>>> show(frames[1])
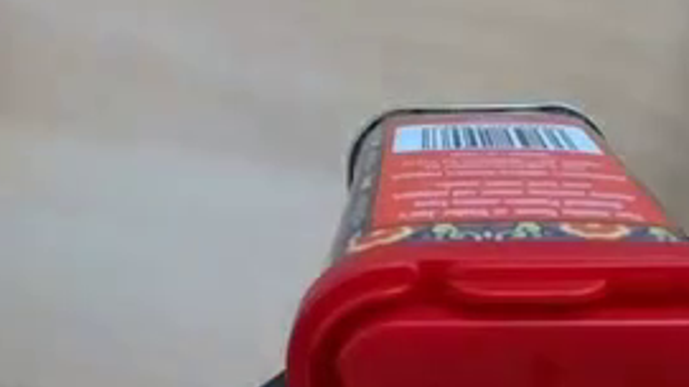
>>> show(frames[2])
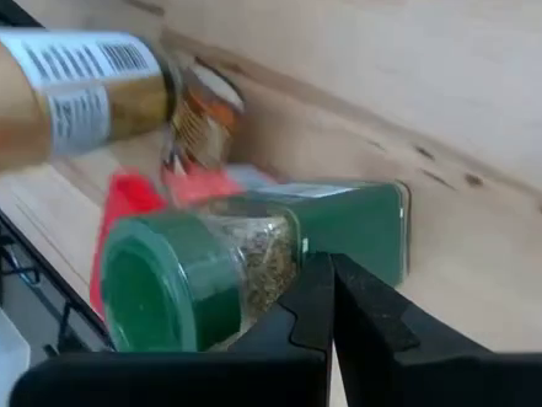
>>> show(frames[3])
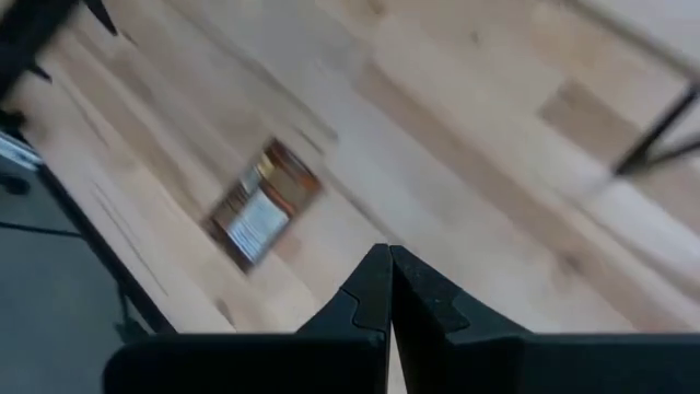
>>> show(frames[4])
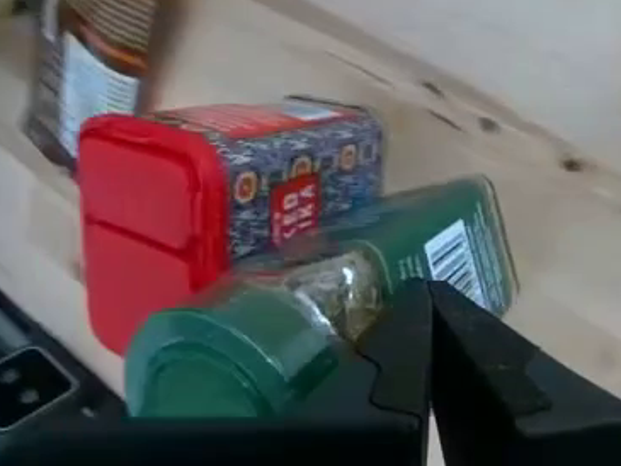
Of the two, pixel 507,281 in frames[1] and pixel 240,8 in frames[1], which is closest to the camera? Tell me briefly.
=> Pixel 507,281 in frames[1].
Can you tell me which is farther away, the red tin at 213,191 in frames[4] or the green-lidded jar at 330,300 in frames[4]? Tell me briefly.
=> The farther one is the red tin.
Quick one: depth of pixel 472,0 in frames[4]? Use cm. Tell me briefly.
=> Close to 15 centimetres.
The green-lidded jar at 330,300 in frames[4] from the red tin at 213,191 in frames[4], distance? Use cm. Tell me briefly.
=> About 4 centimetres, straight-line.
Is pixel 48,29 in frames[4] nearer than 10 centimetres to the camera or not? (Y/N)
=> N
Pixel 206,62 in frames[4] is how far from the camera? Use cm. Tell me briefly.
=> Roughly 22 centimetres.
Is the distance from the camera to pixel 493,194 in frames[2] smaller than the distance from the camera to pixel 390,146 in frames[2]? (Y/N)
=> Y
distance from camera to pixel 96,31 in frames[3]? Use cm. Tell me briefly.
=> 45 centimetres.
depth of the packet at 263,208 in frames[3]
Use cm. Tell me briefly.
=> Estimated at 36 centimetres.
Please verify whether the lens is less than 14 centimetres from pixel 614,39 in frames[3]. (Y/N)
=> N
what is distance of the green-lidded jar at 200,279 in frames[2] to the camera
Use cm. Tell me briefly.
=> The depth is 9 centimetres.
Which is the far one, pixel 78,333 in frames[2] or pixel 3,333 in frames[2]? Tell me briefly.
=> Looks like pixel 3,333 in frames[2].
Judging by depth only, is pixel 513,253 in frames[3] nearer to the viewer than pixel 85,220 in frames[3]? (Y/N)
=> Y
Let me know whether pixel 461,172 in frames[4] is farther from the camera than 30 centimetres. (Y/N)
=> N
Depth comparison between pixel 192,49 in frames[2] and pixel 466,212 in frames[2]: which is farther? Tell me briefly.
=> It would be pixel 192,49 in frames[2].
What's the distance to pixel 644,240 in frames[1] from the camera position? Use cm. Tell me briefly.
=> The depth is 8 centimetres.
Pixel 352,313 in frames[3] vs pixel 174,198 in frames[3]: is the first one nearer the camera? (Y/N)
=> Y
